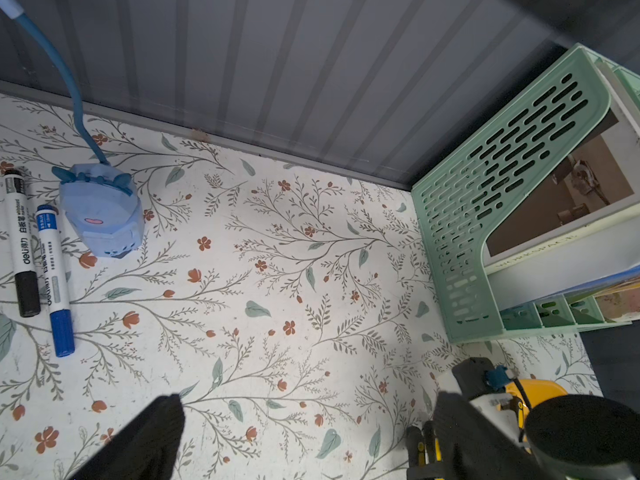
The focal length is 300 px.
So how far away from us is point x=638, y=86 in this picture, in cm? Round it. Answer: Looks like 39 cm.
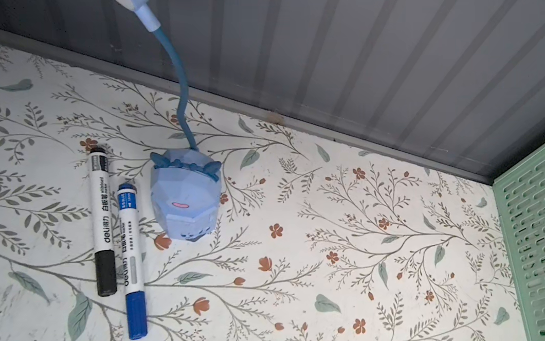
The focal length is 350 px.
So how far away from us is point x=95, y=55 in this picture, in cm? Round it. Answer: Looks like 50 cm.
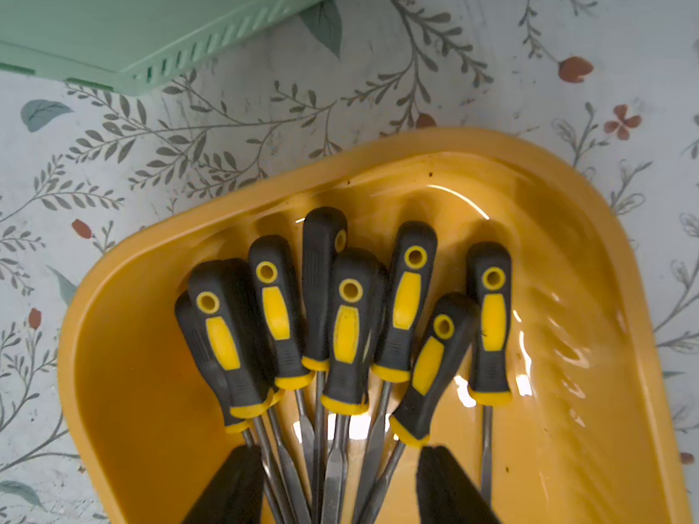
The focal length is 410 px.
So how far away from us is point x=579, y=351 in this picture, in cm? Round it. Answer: Looks like 15 cm.
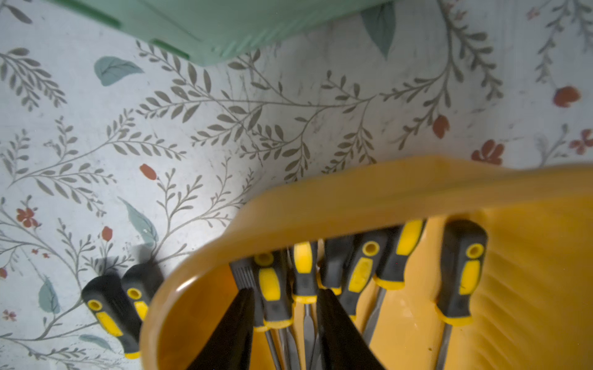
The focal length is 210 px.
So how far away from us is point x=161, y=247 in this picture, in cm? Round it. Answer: Looks like 13 cm.
